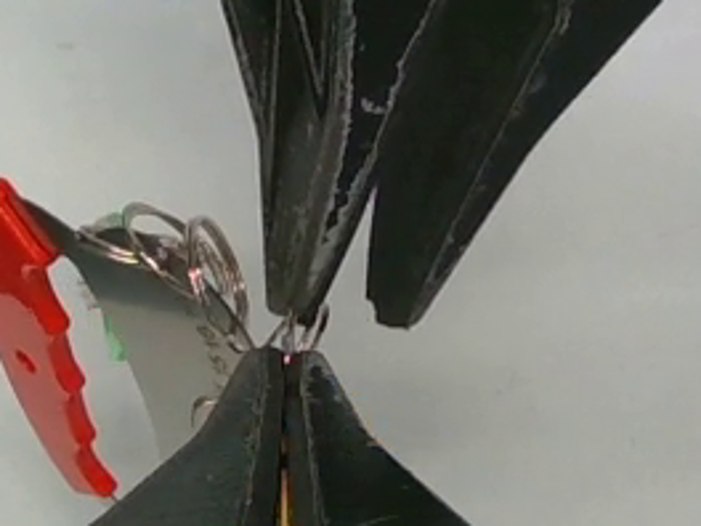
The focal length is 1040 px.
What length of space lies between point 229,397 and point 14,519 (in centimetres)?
23.4

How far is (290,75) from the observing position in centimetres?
15.2

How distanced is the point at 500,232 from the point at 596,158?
67mm

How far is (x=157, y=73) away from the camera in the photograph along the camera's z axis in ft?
1.34

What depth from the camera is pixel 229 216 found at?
1.292 feet

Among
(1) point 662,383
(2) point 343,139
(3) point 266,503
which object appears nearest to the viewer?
(3) point 266,503

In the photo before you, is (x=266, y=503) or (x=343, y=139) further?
(x=343, y=139)

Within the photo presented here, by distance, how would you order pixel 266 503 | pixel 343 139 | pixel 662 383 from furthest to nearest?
pixel 662 383 → pixel 343 139 → pixel 266 503

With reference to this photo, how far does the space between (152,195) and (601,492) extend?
0.20 metres

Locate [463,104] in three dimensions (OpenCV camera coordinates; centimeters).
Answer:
(1.6, -2.2, 14.7)

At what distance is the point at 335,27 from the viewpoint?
13.8 cm

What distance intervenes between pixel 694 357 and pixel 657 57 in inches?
6.06

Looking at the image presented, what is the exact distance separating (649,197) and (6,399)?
289mm

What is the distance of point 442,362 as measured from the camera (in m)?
0.40

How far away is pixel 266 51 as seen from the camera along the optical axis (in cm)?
16.5

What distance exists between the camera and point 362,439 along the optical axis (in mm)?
107

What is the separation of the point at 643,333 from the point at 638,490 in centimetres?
6.7

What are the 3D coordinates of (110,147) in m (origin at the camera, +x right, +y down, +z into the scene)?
(-0.091, -0.044, 0.390)

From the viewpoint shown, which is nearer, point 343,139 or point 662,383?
point 343,139

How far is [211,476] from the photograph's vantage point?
95 millimetres

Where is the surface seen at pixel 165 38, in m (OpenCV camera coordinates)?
(-0.075, -0.091, 0.418)

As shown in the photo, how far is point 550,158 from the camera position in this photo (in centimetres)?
46.0
